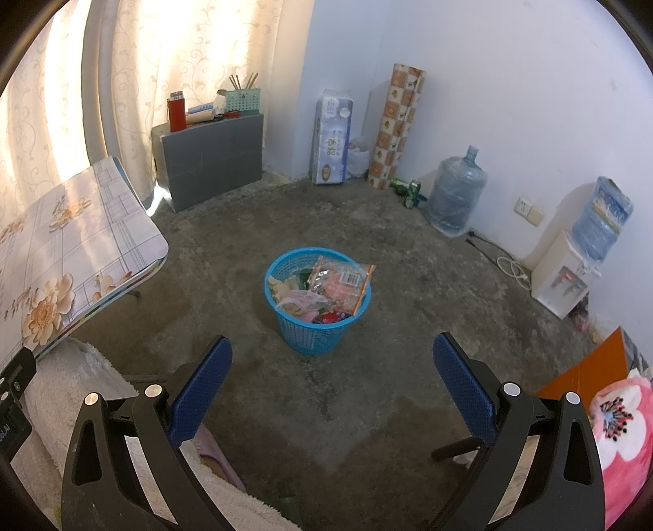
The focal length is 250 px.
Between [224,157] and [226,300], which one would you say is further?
[224,157]

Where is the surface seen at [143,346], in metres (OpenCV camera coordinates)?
(-0.568, 0.234, 0.550)

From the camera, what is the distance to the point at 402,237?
1111 mm

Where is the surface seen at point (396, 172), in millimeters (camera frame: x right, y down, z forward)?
(386, -592, 1447)

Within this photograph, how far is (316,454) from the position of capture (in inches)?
18.15

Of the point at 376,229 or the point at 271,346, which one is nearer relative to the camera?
the point at 271,346

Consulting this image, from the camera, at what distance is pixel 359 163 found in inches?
55.44

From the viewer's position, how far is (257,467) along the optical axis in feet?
1.351

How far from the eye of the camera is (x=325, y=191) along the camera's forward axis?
130.6 centimetres

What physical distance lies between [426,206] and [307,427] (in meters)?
1.221

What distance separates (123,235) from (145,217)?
4.3 cm

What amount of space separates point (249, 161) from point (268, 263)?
64.6 centimetres

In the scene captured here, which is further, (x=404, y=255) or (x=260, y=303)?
(x=404, y=255)

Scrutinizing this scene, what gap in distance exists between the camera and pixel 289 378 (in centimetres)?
59.6

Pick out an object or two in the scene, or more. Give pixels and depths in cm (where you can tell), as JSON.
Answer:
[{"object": "blue basket", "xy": [316, 333], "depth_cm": 52.4}, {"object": "green cans", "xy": [410, 192], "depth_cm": 127.8}, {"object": "water jug", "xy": [455, 202]}]

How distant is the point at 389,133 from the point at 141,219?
4.243 feet

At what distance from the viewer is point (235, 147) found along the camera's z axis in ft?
3.423

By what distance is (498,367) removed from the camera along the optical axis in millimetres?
676
